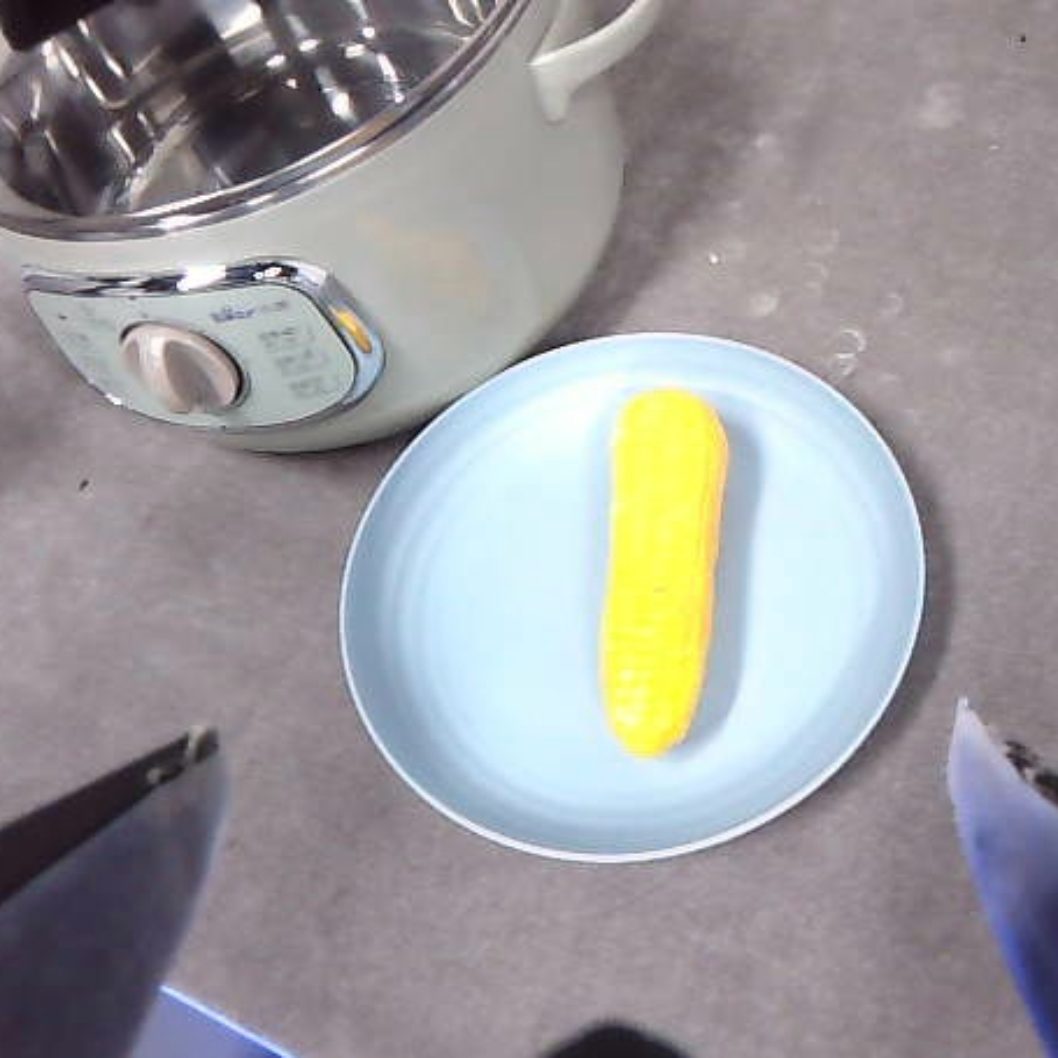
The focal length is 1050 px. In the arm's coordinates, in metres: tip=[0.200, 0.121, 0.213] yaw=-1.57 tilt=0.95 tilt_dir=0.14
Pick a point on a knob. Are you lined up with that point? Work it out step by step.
Knob: pixel (184, 370)
Spot straight below the gripper: (715, 1020)
Gap right in the picture: about -0.162 m
Gap up in the picture: about 0.191 m
Picture right, in the arm's axes = (cos(yaw), sin(yaw)) = (cos(-1.57), sin(-1.57)) = (0.001, -1.000)
Picture up, in the arm's axes = (-sin(yaw), cos(yaw)) = (1.000, 0.001)
Move = gap right * picture right + gap up * picture up = -0.162 * (0.001, -1.000) + 0.191 * (1.000, 0.001) = (0.191, 0.162) m
Target = tip + move = (0.200, 0.121) + (0.191, 0.162) = (0.391, 0.283) m
Distance to move = sqrt(0.191^2 + 0.162^2) = 0.250 m
Lined up (within 0.02 m)? 0.250 >= 0.02, so no
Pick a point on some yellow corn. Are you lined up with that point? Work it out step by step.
Yellow corn: pixel (668, 459)
Spot straight below the gripper: (715, 1020)
Gap right in the picture: about -0.004 m
Gap up in the picture: about 0.169 m
Picture right, in the arm's axes = (cos(yaw), sin(yaw)) = (cos(-1.57), sin(-1.57)) = (0.001, -1.000)
Picture up, in the arm's axes = (-sin(yaw), cos(yaw)) = (1.000, 0.001)
Move = gap right * picture right + gap up * picture up = -0.004 * (0.001, -1.000) + 0.169 * (1.000, 0.001) = (0.169, 0.004) m
Target = tip + move = (0.200, 0.121) + (0.169, 0.004) = (0.369, 0.125) m
Distance to move = sqrt(0.169^2 + 0.004^2) = 0.169 m
Lined up (within 0.02 m)? 0.169 >= 0.02, so no
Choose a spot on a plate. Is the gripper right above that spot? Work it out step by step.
Plate: pixel (473, 591)
Spot straight below the gripper: (715, 1020)
Gap right in the picture: about -0.081 m
Gap up in the picture: about 0.145 m
Picture right, in the arm's axes = (cos(yaw), sin(yaw)) = (cos(-1.57), sin(-1.57)) = (0.001, -1.000)
Picture up, in the arm's axes = (-sin(yaw), cos(yaw)) = (1.000, 0.001)
Move = gap right * picture right + gap up * picture up = -0.081 * (0.001, -1.000) + 0.145 * (1.000, 0.001) = (0.145, 0.081) m
Target = tip + move = (0.200, 0.121) + (0.145, 0.081) = (0.345, 0.202) m
Distance to move = sqrt(0.145^2 + 0.081^2) = 0.166 m
Lined up (within 0.02 m)? 0.166 >= 0.02, so no
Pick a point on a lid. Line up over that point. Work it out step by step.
Lid: pixel (75, 117)
Spot straight below the gripper: (715, 1020)
Gap right in the picture: about -0.238 m
Gap up in the picture: about 0.331 m
Picture right, in the arm's axes = (cos(yaw), sin(yaw)) = (cos(-1.57), sin(-1.57)) = (0.001, -1.000)
Picture up, in the arm's axes = (-sin(yaw), cos(yaw)) = (1.000, 0.001)
Move = gap right * picture right + gap up * picture up = -0.238 * (0.001, -1.000) + 0.331 * (1.000, 0.001) = (0.331, 0.238) m
Target = tip + move = (0.200, 0.121) + (0.331, 0.238) = (0.531, 0.359) m
Distance to move = sqrt(0.331^2 + 0.238^2) = 0.408 m
Lined up before moving (within 0.02 m)? 0.408 >= 0.02, so no
